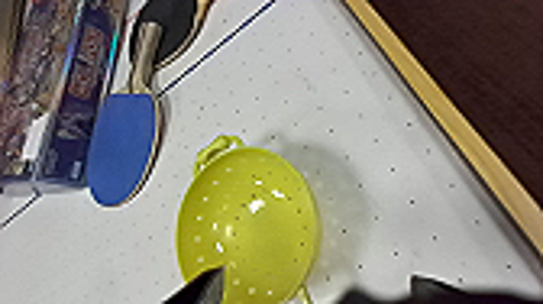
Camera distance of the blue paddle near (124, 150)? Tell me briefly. The blue paddle near (124, 150) sits 37.5 cm from the camera.
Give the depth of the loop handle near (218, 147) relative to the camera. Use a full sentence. Measured from the camera, the loop handle near (218, 147) is 23.4 cm away.
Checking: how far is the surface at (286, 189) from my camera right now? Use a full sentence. The camera is separated from the surface at (286, 189) by 23.4 cm.
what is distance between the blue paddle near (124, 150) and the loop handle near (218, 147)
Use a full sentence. In the real scene, the blue paddle near (124, 150) and the loop handle near (218, 147) are separated by 20.3 cm, point to point.
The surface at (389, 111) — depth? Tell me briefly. The surface at (389, 111) sits 21.7 cm from the camera.
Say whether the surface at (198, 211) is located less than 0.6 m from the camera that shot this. yes
